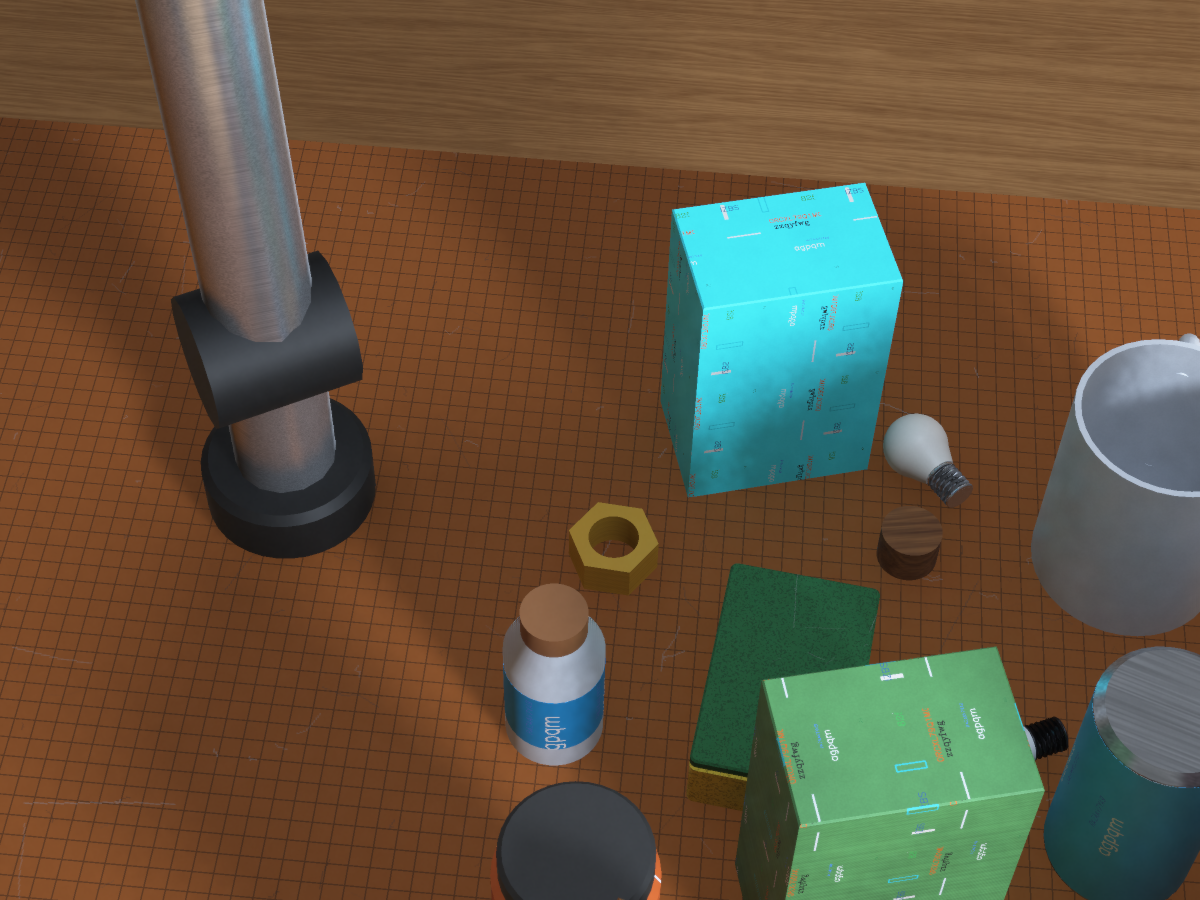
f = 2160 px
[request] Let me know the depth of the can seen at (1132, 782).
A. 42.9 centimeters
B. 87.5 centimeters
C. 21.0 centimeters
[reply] B
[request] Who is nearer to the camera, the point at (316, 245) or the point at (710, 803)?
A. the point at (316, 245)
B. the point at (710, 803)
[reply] B
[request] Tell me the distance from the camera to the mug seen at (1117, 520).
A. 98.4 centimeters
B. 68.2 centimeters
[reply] A
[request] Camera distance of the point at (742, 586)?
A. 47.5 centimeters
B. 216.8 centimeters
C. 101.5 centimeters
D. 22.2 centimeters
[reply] C
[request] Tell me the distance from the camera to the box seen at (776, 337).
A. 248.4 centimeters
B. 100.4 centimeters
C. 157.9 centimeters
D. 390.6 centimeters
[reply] B
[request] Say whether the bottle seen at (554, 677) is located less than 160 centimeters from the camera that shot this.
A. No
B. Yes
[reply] B
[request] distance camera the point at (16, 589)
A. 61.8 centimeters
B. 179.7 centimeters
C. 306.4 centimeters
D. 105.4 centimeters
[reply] D
